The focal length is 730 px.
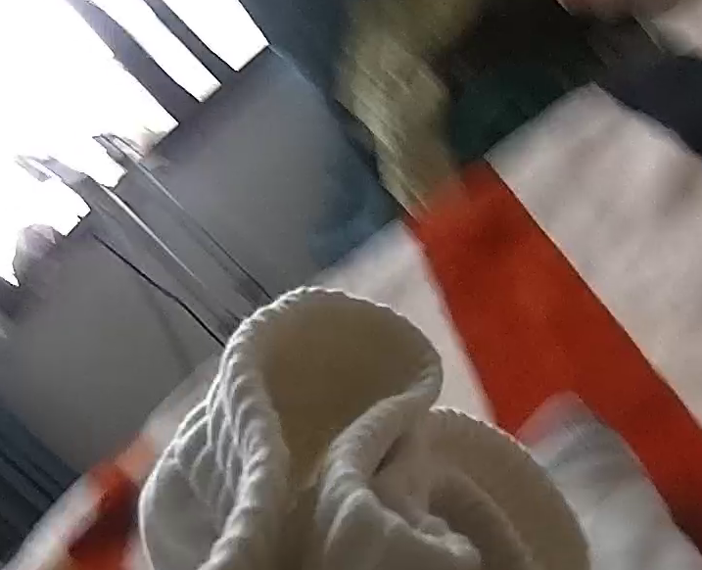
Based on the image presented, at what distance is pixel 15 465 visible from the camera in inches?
72.27

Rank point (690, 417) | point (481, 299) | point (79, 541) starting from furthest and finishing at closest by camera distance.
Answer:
point (79, 541)
point (481, 299)
point (690, 417)

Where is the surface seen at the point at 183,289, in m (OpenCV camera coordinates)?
(-0.413, 0.006, 1.771)

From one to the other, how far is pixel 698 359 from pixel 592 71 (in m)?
1.032

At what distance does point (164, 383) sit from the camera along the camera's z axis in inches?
74.59

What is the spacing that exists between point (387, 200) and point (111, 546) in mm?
1068

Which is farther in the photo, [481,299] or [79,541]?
[79,541]

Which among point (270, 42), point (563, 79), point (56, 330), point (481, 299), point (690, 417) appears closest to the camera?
point (690, 417)

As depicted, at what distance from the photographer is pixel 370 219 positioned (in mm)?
1568

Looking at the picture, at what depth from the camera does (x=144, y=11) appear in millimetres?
1796

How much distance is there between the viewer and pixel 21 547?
183.4 cm

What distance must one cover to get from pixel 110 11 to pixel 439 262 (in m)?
1.547

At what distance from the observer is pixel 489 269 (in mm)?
564

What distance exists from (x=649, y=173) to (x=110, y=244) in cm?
153.9

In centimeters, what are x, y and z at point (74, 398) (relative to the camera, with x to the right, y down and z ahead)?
(-76.4, 30.0, 189.7)

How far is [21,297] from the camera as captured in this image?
6.220ft

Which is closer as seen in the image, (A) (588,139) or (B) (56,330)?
(A) (588,139)

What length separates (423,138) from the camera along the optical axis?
52.36 inches

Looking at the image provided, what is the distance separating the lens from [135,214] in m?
1.729

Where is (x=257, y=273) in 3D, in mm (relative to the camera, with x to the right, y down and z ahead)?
(-234, -30, 1814)

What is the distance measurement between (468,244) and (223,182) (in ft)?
4.098

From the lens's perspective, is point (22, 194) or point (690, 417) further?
point (22, 194)

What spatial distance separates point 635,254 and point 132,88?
1.692m
